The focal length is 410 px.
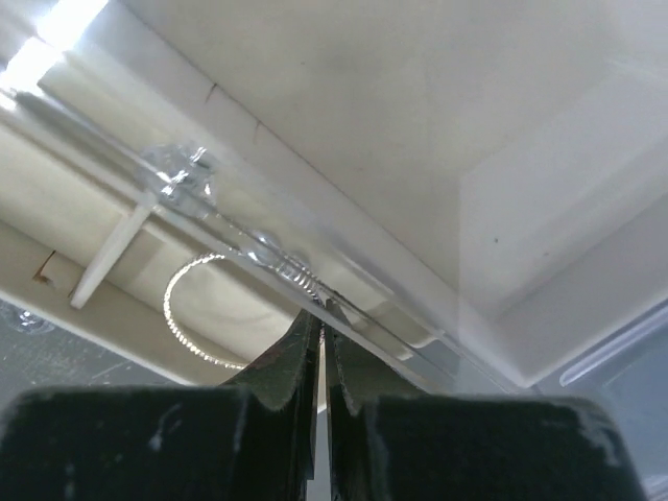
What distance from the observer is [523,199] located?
163 mm

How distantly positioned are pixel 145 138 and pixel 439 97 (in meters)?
0.098

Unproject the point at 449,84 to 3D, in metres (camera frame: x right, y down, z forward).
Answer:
(0.039, -0.057, 0.137)

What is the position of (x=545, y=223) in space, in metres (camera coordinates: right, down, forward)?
(0.088, -0.013, 0.170)

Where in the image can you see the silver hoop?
(183, 317)

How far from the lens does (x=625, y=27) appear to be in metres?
0.129

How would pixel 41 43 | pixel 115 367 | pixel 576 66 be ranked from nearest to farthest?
pixel 41 43
pixel 576 66
pixel 115 367

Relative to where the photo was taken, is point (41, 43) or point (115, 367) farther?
point (115, 367)

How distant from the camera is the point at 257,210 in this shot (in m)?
0.150

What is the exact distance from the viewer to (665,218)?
164 mm

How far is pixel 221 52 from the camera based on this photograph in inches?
4.80

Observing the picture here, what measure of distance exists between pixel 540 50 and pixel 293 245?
10.7cm

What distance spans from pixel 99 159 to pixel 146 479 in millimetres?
130

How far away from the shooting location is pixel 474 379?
0.697 feet

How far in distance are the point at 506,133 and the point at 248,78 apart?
0.304ft

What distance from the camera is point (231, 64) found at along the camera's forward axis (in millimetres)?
124

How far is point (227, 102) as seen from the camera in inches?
5.20

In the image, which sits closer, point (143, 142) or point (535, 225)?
point (143, 142)
